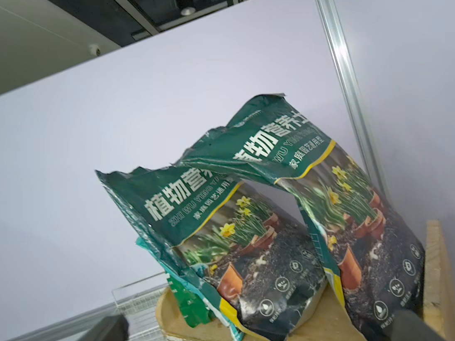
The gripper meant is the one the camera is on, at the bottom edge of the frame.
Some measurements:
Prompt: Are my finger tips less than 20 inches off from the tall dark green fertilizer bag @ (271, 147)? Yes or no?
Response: Yes.

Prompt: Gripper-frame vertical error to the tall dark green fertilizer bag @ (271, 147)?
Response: Down 1.7 inches.

